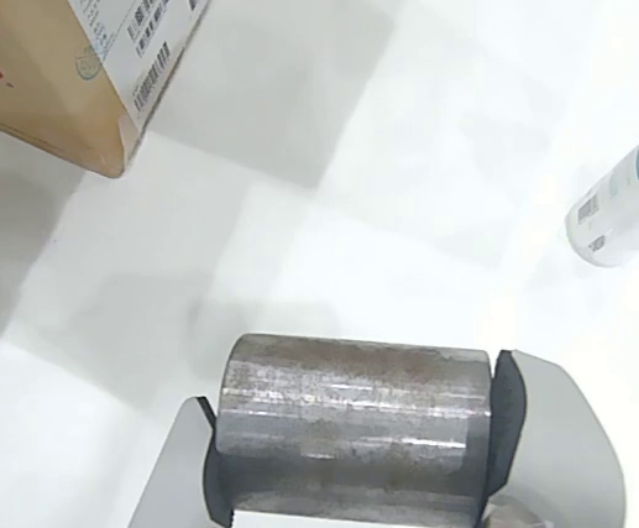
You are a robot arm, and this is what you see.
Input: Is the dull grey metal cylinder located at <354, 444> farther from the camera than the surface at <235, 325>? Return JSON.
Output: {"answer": false}
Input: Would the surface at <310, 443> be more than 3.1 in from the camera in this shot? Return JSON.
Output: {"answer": true}
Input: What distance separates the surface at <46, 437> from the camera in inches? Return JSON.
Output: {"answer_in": 10.9}
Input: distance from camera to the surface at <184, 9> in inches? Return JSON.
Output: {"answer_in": 12.0}
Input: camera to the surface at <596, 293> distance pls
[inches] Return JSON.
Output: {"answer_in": 11.4}
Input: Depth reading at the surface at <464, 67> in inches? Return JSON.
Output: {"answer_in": 12.7}
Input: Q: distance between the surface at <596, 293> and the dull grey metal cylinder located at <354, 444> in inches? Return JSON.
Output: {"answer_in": 9.1}
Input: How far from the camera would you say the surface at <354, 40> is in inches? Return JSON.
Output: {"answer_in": 12.8}
